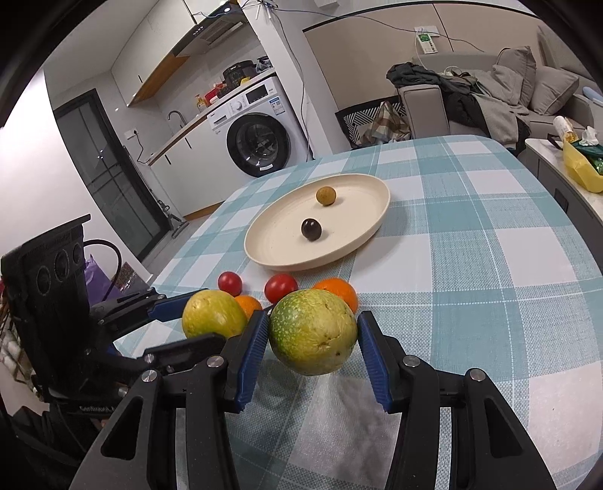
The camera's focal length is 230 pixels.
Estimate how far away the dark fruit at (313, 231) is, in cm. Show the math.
Physical span ≈ 2.7 cm
Opposite edges: (303, 221), (319, 237)
Span in pixels = √((319 - 303)² + (237 - 221)²) = 23 px
Distance from the camera = focal length · physical span / span in pixels = 230 · 2.7 / 23 = 27.0 cm
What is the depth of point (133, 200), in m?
1.87
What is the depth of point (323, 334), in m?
0.10
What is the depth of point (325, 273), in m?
0.23
